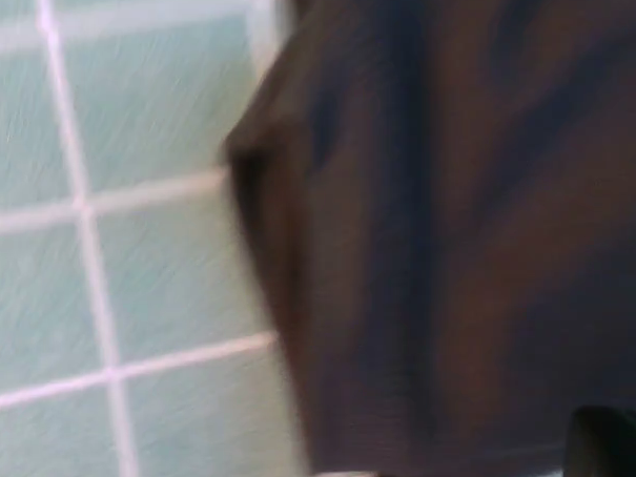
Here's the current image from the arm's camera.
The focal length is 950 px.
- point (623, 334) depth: 24.4 centimetres
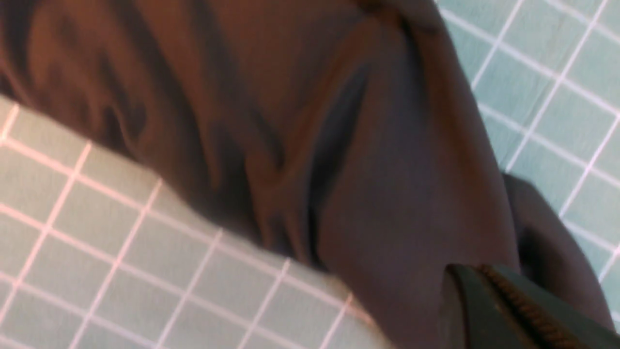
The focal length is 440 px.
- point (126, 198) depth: 26.6 centimetres
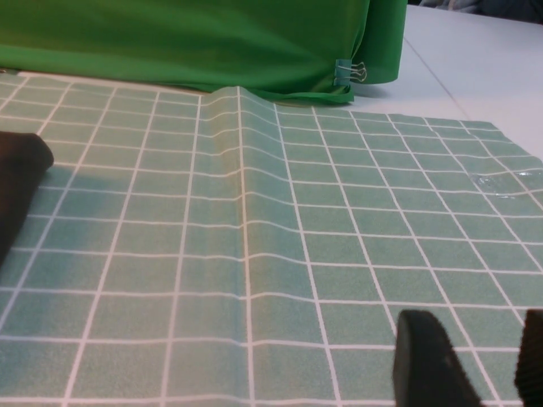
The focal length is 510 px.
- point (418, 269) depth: 36.4 centimetres
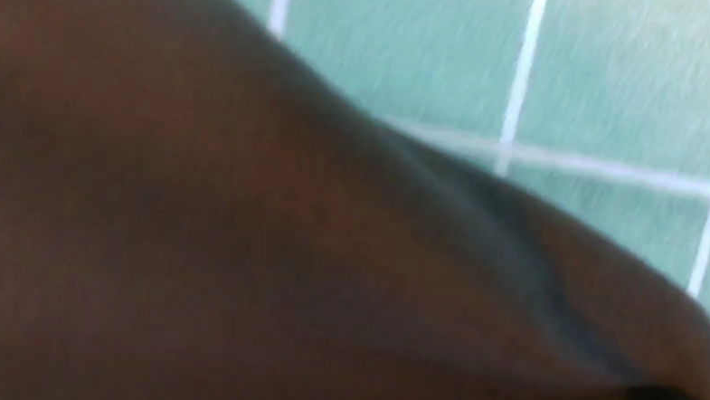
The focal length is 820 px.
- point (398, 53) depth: 16.0 centimetres
